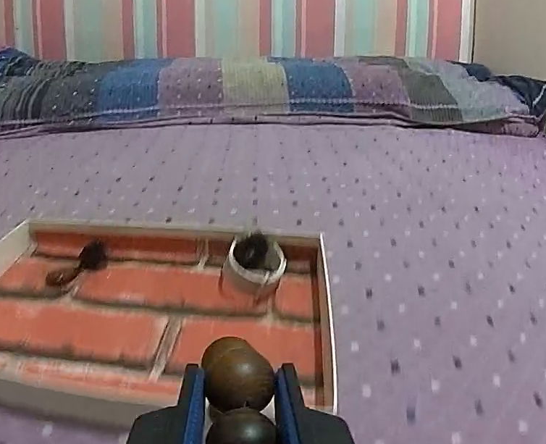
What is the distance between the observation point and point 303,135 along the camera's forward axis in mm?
1000

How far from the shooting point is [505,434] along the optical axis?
0.251 meters

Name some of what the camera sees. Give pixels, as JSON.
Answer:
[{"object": "brown wooden bead bracelet", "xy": [240, 430]}]

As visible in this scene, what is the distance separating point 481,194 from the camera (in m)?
0.677

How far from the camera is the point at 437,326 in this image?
0.367 meters

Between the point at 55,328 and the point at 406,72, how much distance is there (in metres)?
1.207

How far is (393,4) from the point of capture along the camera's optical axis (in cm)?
161.1

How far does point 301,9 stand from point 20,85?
3.492 ft

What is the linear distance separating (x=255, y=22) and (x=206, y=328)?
5.073 ft

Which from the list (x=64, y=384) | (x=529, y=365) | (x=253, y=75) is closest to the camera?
(x=64, y=384)

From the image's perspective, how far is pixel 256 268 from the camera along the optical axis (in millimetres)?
410

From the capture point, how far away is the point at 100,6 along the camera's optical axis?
5.139 feet

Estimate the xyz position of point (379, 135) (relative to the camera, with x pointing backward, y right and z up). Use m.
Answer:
(-1.036, 0.253, 0.209)

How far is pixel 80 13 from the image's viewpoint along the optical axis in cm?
157.1

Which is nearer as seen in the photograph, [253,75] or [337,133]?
[337,133]

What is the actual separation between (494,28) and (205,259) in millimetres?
1585

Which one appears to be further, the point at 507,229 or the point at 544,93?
the point at 544,93

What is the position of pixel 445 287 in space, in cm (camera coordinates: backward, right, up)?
(-42.5, 17.5, -6.3)
